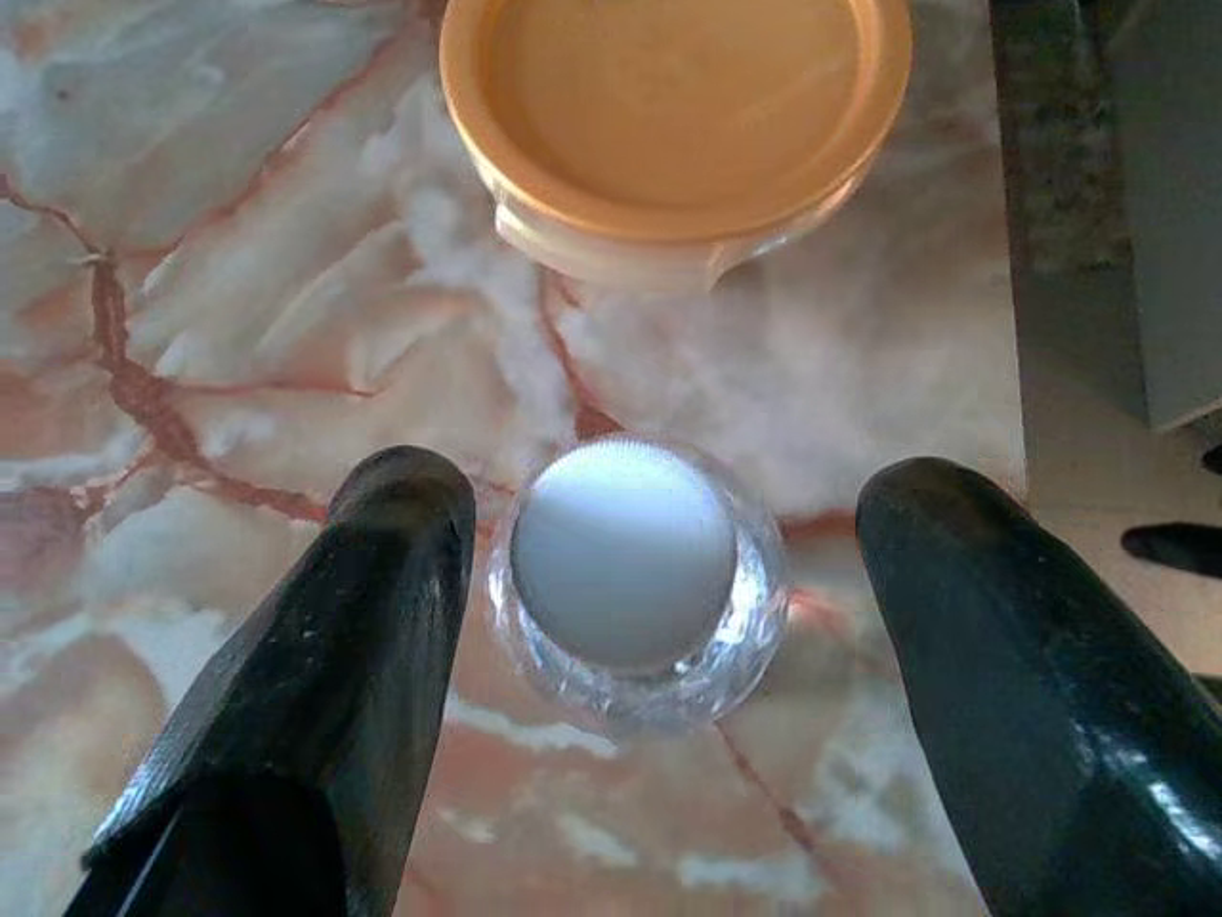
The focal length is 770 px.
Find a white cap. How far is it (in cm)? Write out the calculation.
Location: (621, 549)
Endpoints: (515, 523), (730, 584)
Size in the image = sqrt((730 - 515)^2 + (584 - 523)^2) = 223 px
True size: about 3.0 cm
Depth = focal length * true size / size in the image = 770 * 3.0 / 223 = 10.4 cm
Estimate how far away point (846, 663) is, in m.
0.226
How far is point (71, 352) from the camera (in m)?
0.277
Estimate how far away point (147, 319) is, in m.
0.278
